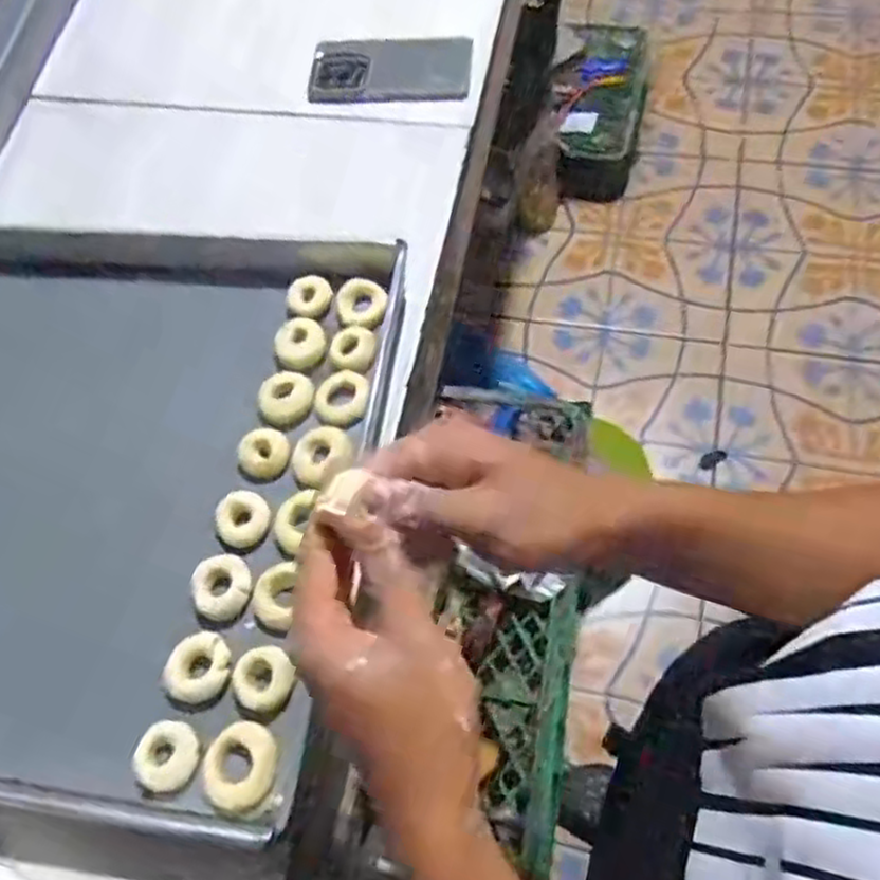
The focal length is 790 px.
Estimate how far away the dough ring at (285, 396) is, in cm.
63.9
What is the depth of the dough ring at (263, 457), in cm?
62.5
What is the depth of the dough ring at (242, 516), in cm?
60.0
